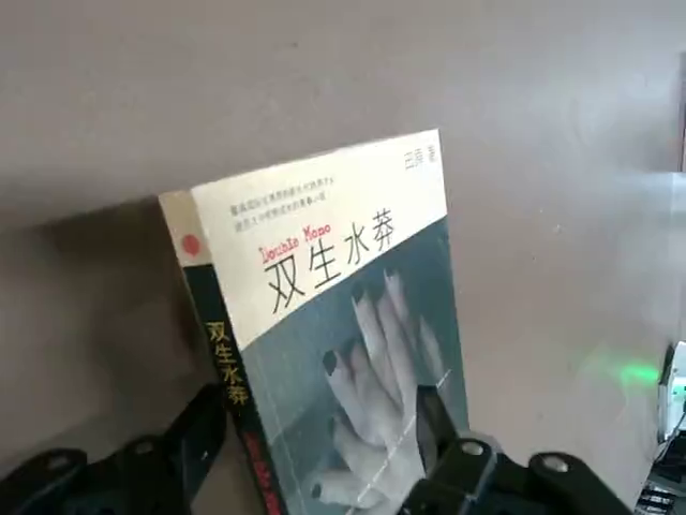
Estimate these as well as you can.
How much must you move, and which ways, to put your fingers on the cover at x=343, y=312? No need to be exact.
Right 1 cm, up 3 cm, forward 2 cm.
